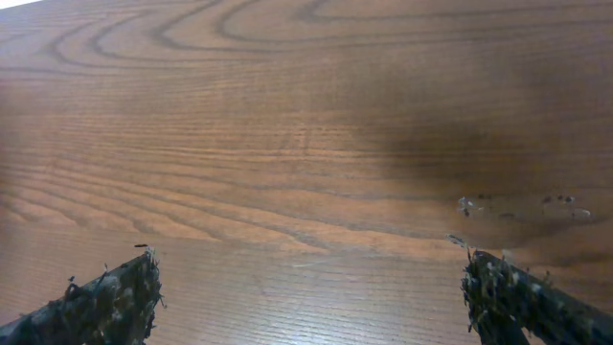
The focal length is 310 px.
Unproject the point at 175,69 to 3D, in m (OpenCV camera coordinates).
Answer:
(-0.151, -0.120, 0.366)

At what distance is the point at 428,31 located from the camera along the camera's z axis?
0.928 ft

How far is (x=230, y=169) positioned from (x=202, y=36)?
0.18 m

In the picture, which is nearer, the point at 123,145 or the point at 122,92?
the point at 123,145

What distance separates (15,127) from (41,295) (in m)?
0.25

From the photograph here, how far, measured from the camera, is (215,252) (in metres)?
0.28

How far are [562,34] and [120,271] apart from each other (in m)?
0.33

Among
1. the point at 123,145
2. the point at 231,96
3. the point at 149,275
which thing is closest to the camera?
the point at 149,275

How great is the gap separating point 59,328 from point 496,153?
0.27 meters

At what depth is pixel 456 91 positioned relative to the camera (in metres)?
0.26

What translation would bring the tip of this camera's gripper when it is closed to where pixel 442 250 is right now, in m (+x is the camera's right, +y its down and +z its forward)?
(0.104, 0.024, 0.135)

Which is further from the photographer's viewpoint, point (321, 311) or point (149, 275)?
point (321, 311)

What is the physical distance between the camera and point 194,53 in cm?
36.4

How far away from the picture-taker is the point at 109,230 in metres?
0.33

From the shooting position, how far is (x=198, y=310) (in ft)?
0.90

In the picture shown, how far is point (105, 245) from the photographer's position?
324 millimetres

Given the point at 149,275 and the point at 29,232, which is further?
the point at 29,232

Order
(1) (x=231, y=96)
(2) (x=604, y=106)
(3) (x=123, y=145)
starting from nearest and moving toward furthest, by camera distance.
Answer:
1. (2) (x=604, y=106)
2. (1) (x=231, y=96)
3. (3) (x=123, y=145)

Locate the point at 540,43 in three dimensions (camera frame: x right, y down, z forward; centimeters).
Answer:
(19.3, -10.4, 25.0)

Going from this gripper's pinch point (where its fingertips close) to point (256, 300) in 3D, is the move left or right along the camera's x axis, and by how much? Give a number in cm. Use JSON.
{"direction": "left", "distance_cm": 4.0}

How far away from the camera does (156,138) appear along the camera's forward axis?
0.34 m

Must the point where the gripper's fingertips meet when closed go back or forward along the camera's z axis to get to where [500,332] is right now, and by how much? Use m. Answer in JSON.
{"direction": "back", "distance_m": 0.019}

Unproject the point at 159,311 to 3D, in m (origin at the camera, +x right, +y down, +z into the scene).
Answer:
(-0.133, 0.130, 0.285)

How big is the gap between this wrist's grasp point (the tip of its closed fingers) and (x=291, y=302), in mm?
173

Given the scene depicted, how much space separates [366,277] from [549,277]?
0.12 m

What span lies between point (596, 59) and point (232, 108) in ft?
1.02

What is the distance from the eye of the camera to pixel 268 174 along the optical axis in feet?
0.95
